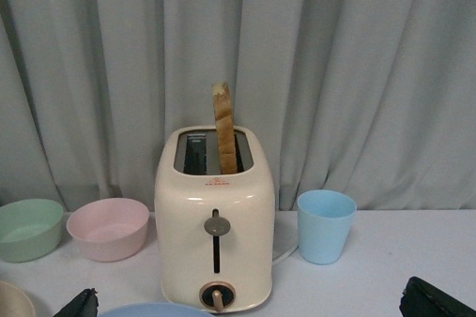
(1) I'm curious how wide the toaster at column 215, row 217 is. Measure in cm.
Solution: 12.3cm.
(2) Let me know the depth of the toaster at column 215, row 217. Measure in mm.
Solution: 360mm.
